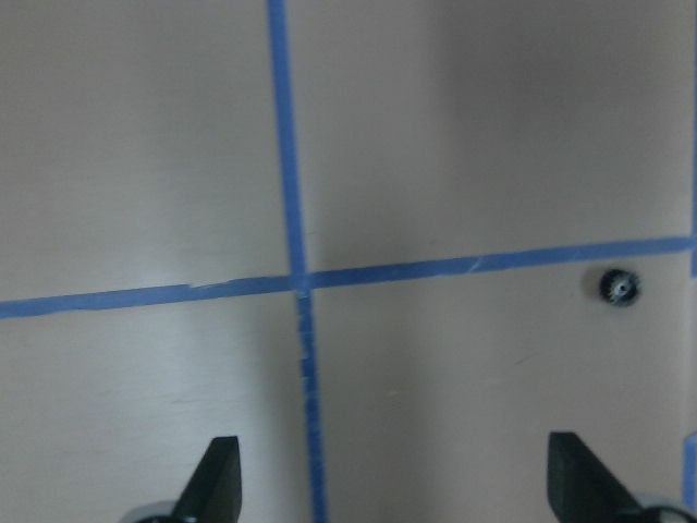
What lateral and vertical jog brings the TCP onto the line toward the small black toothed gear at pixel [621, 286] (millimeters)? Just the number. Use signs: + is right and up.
(147, 28)
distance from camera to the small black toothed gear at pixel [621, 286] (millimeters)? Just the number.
300
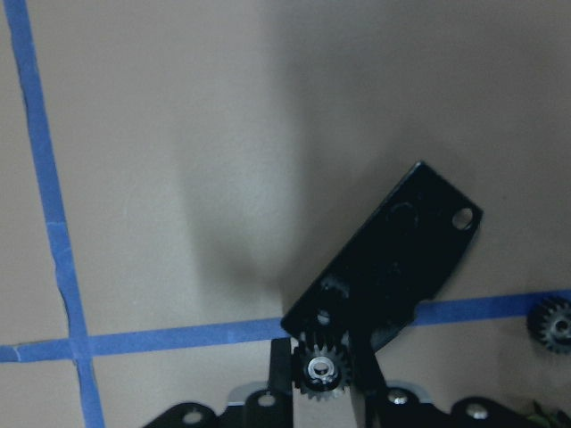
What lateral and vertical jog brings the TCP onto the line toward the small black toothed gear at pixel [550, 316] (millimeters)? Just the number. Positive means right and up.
(96, 15)
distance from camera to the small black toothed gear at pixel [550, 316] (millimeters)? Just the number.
170
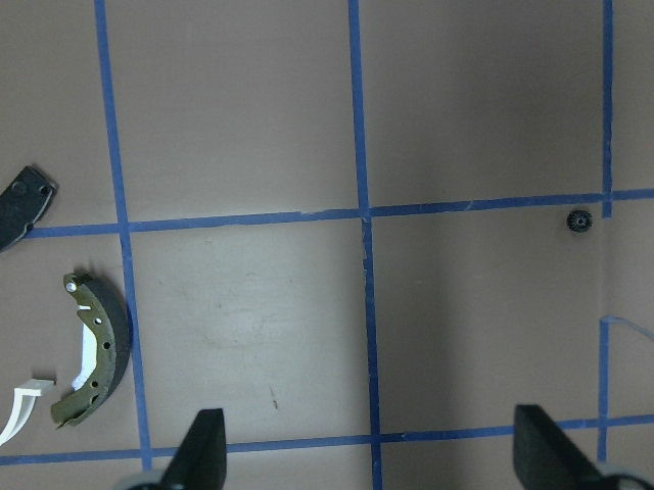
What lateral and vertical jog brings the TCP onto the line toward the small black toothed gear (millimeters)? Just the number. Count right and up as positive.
(233, 49)
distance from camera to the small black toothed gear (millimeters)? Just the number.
470
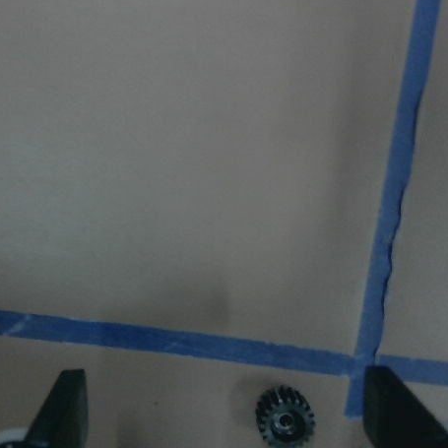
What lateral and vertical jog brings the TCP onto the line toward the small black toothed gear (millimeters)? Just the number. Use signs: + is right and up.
(26, -23)
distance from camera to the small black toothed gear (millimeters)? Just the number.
175
